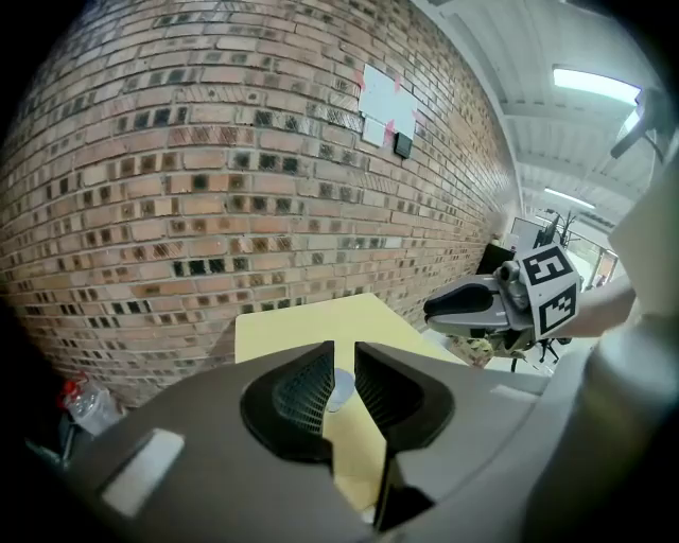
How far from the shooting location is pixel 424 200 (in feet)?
2.459

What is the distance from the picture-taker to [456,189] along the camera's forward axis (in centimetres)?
87.1

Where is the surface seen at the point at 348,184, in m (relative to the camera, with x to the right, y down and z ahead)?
(0.025, -0.287, 0.516)

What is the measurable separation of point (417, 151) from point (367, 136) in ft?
0.972

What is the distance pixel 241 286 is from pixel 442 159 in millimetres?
1129

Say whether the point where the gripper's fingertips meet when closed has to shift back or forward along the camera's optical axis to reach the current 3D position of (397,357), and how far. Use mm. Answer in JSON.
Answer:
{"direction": "back", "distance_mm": 38}

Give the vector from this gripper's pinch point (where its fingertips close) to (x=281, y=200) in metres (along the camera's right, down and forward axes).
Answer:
(-0.183, -0.248, 0.327)

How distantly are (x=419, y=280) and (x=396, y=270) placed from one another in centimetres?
32.1

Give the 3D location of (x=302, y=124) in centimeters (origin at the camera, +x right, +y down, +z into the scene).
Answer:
(-11.0, -40.9, 36.3)

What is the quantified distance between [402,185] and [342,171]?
0.308 metres

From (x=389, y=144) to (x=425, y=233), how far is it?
54.4 centimetres

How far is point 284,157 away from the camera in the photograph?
1.266 feet

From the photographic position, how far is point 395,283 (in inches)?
35.66

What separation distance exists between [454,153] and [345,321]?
3.707 feet

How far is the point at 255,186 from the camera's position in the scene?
0.382 metres

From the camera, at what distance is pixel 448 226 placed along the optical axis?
98.4 cm

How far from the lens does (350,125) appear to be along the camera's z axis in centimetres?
42.5

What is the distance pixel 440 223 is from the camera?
0.912 m

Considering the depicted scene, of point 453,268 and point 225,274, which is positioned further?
point 453,268

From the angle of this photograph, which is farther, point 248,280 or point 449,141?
point 449,141

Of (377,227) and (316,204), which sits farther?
(377,227)

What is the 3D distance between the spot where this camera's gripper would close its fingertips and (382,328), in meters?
0.511

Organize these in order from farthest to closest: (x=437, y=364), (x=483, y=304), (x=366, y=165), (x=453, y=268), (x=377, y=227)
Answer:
(x=453, y=268) > (x=377, y=227) > (x=366, y=165) > (x=483, y=304) > (x=437, y=364)

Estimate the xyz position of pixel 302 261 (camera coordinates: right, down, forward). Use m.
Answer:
(-0.135, -0.019, 0.555)

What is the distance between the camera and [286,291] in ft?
1.876

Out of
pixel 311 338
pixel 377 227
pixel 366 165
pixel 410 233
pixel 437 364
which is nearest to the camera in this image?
pixel 437 364

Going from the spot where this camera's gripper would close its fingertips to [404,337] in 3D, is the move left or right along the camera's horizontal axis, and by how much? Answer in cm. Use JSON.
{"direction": "right", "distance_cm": 22.1}
